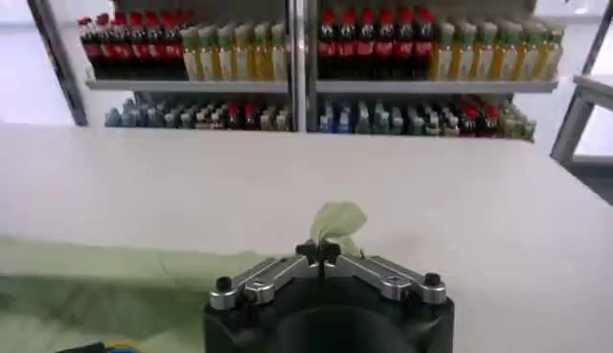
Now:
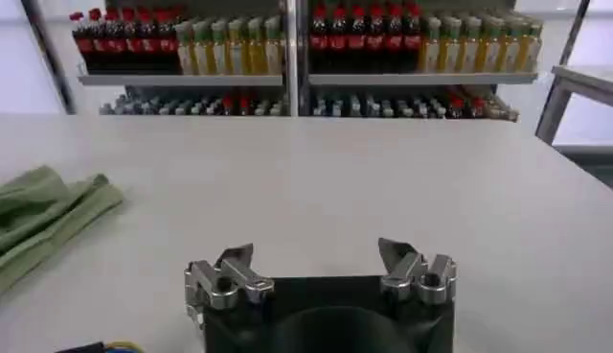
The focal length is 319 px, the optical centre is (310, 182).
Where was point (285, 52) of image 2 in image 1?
[292, 58]
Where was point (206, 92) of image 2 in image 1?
[212, 97]
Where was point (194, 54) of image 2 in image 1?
[200, 60]
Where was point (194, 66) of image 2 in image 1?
[200, 72]
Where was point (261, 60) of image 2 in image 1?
[267, 67]
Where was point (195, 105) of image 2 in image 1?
[201, 110]
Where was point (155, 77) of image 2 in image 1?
[161, 82]
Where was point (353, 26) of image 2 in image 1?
[362, 32]
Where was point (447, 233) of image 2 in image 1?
[451, 284]
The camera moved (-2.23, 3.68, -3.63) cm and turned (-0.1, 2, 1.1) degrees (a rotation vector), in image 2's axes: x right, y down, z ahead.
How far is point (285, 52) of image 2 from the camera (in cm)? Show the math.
In image 1: (292, 58)
Lens distortion: small
Corrected for the turn = (292, 58) rotated by (0.1, -2, -1.1) degrees = (278, 57)
Parallax in x = 278 - 285 = -7 px, too small to triangulate
Estimated depth ≈ 115.3 cm
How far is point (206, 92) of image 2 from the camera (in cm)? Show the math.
In image 1: (212, 97)
Lens distortion: small
Corrected for the turn = (212, 97) rotated by (0.1, -2, -1.1) degrees = (198, 97)
Parallax in x = 198 - 206 = -8 px, too small to triangulate
Estimated depth ≈ 156.9 cm
